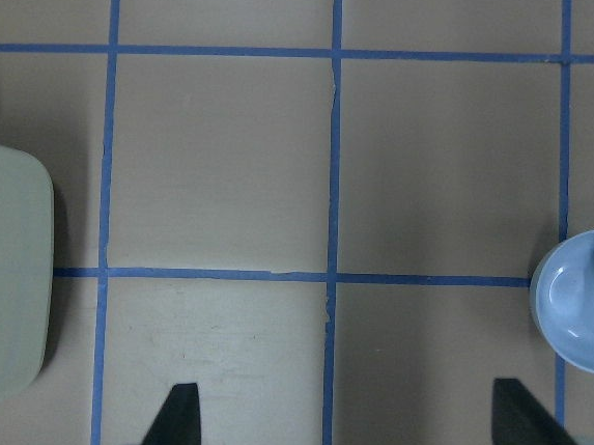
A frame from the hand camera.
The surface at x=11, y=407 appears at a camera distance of 0.500 m.
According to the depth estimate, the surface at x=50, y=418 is 0.499 m from the camera.
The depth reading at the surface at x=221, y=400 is 0.495 m.
